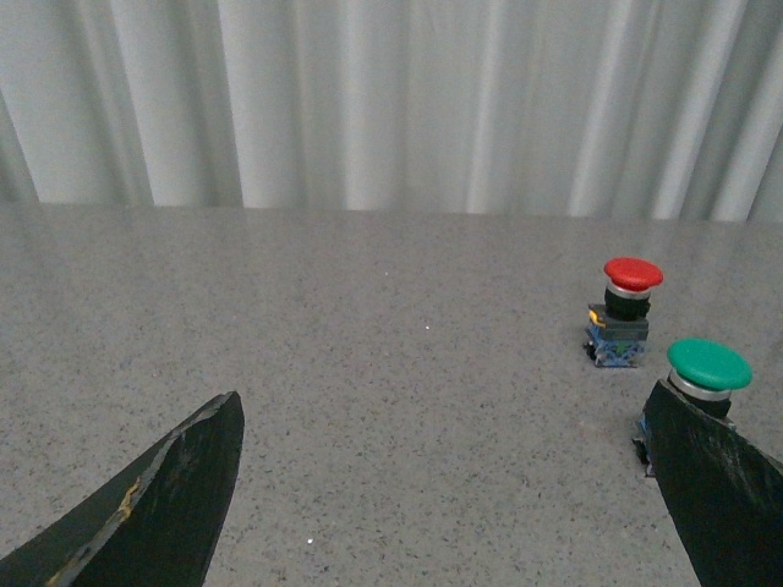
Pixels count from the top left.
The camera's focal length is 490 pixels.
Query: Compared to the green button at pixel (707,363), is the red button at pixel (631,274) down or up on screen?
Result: Up
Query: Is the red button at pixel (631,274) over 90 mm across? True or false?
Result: False
